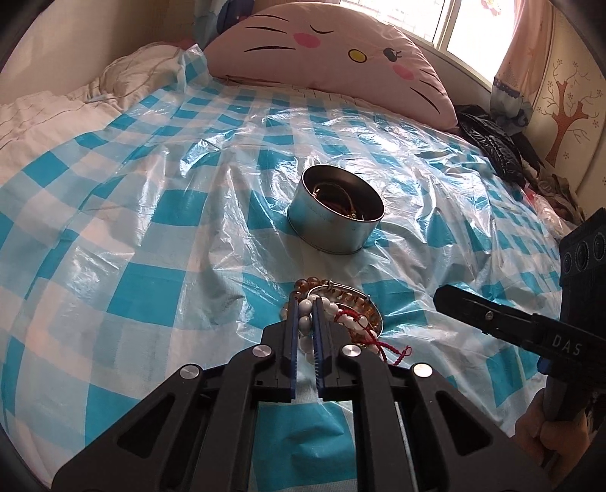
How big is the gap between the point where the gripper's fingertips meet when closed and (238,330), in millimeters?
44

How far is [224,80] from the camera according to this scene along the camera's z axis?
66.2cm

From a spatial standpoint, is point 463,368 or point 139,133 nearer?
point 463,368

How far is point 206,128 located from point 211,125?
0.027m

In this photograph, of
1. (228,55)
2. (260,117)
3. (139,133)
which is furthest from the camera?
(228,55)

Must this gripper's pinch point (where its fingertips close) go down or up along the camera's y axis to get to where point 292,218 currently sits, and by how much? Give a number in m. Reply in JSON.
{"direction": "up", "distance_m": 0.064}

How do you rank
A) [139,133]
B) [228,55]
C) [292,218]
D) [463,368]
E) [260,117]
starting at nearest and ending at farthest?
[463,368] < [292,218] < [139,133] < [260,117] < [228,55]

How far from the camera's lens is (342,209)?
0.279 meters

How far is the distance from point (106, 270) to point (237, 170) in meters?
0.197

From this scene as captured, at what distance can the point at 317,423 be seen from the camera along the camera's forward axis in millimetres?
100

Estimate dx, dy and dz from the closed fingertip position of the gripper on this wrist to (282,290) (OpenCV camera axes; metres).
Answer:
(-0.015, 0.002, 0.063)

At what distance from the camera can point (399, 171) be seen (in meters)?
0.404

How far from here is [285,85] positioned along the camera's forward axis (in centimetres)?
72.3

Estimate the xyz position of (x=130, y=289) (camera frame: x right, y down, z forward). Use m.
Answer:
(-0.135, 0.034, 0.147)

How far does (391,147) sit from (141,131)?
542 millimetres

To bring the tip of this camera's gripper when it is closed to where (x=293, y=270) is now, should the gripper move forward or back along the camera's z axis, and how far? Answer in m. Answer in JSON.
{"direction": "forward", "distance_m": 0.078}

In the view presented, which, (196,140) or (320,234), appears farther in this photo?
(196,140)

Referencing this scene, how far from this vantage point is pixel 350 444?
0.092 meters

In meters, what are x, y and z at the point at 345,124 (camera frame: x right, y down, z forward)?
(0.123, -0.338, 0.575)

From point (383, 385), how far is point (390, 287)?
0.164 metres

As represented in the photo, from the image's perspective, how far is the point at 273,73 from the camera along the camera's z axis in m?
0.679

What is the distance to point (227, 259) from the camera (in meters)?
0.189

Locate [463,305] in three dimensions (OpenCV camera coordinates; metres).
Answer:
(0.099, 0.036, 0.114)

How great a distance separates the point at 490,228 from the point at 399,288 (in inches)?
10.89

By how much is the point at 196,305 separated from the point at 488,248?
40.0 centimetres

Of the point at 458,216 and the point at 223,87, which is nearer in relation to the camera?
the point at 458,216

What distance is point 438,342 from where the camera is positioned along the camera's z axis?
16.8 centimetres
